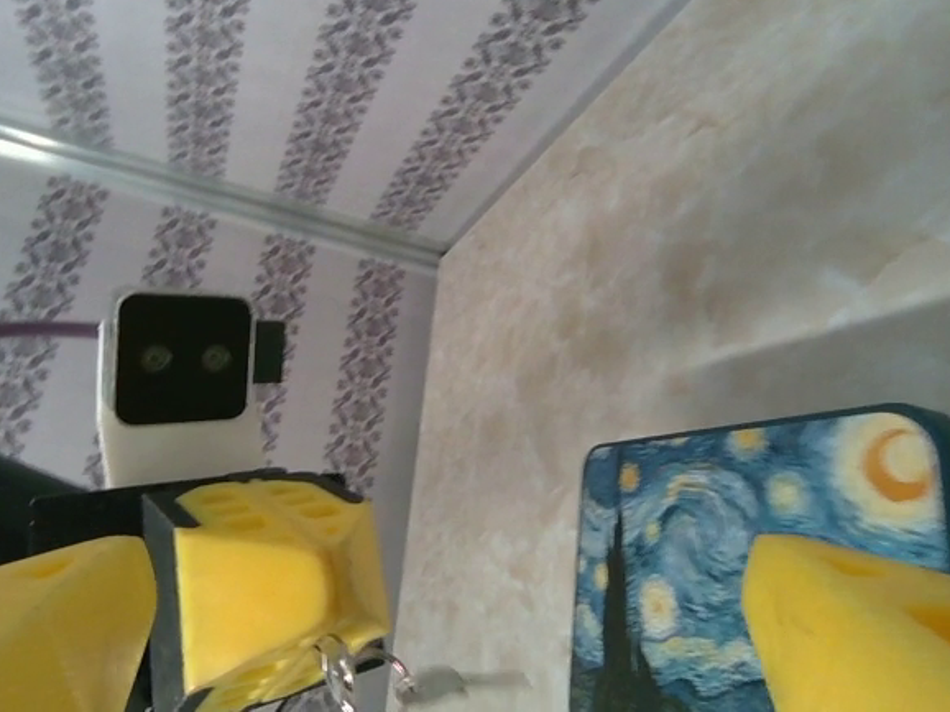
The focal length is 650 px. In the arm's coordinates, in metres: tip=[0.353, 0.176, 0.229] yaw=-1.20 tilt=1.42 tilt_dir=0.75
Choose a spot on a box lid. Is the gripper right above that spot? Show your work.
Box lid: at (700, 556)
Where the gripper would land: right of the picture
Offset right in the picture: about -0.095 m
Offset up in the picture: about 0.055 m
Picture right, in the arm's axes = (cos(yaw), sin(yaw)) = (cos(-1.20), sin(-1.20)) = (0.362, -0.932)
Picture up, in the arm's axes = (-sin(yaw), cos(yaw)) = (0.932, 0.362)
Move = offset right * picture right + offset up * picture up = -0.095 * (0.362, -0.932) + 0.055 * (0.932, 0.362) = (0.017, 0.108) m
Goal = tip + move = (0.353, 0.176) + (0.017, 0.108) = (0.370, 0.284) m
Length of the move = sqrt(0.017^2 + 0.108^2) = 0.109 m
Lined up (within 0.02 m)? 0.109 >= 0.02, so no
